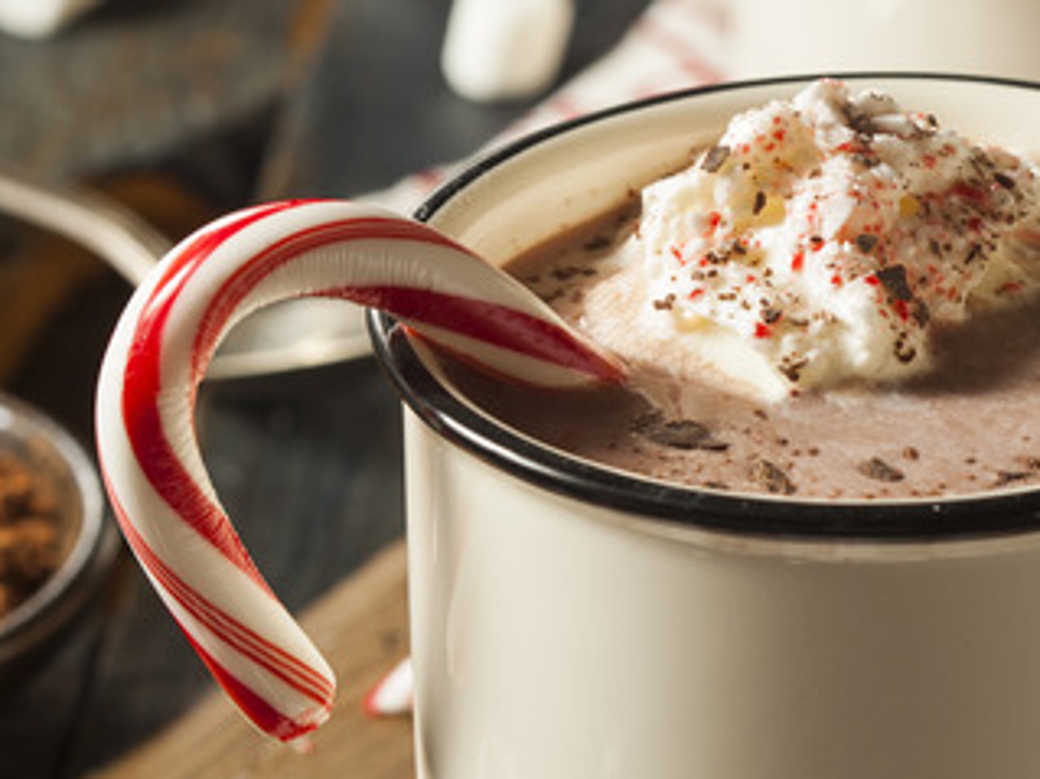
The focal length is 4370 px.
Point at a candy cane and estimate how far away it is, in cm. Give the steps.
Pixel: (180, 363)
Edges: (167, 604), (409, 220)
Apparent span = sqrt((409 - 167)^2 + (604 - 220)^2) = 454 px
Physical span ≈ 3.6 cm
Distance from the camera = focal length * physical span / apparent span = 4370 * 3.6 / 454 = 34.7 cm
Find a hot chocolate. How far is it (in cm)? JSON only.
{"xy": [924, 376], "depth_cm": 36.7}
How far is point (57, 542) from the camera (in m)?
0.51
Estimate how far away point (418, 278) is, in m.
0.35
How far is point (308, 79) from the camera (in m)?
0.63
